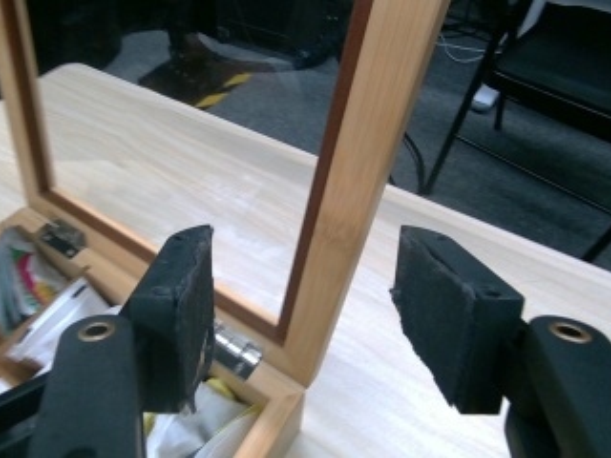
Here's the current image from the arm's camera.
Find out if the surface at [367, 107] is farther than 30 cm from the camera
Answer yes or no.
No
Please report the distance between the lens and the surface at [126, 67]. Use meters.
About 0.182 m
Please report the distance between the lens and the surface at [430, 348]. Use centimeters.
About 9.2 cm
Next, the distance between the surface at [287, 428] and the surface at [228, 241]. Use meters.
About 0.098 m
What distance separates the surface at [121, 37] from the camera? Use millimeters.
About 176 mm
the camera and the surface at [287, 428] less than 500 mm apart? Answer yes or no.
Yes
